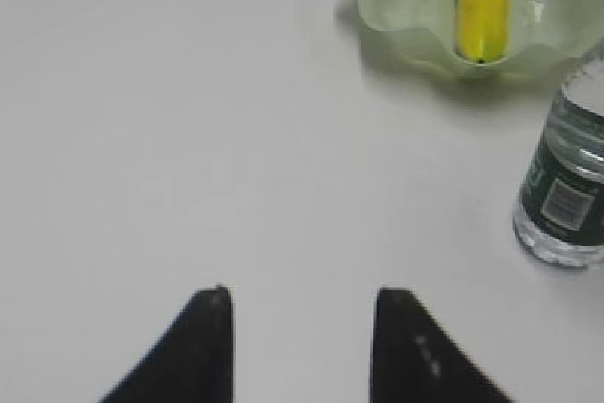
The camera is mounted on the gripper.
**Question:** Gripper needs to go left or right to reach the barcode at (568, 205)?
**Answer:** Hmm, right.

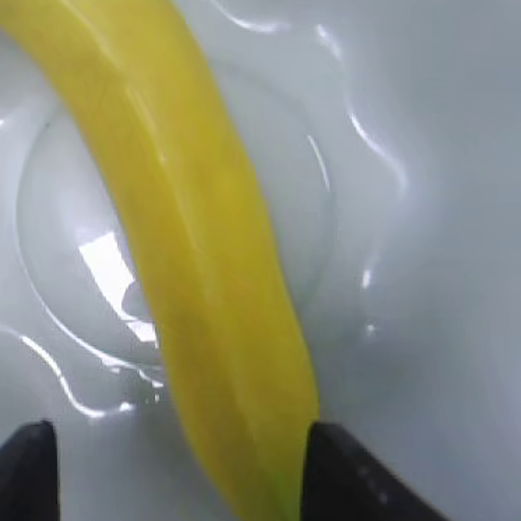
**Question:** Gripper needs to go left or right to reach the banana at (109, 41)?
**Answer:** Hmm, left.

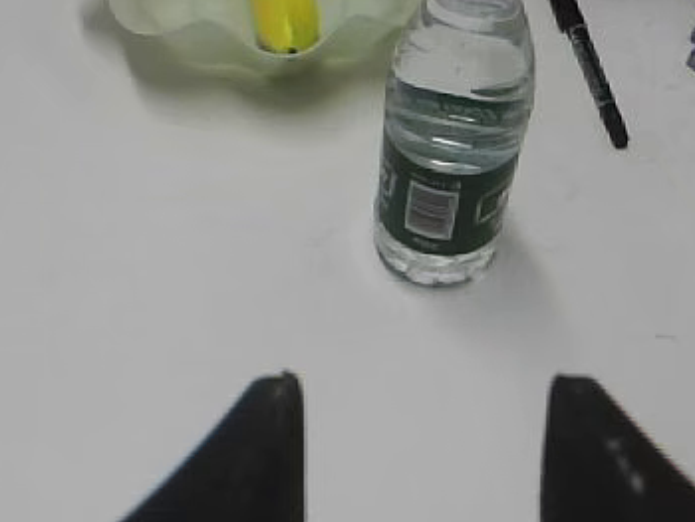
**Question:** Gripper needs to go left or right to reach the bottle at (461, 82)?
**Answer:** Hmm, right.

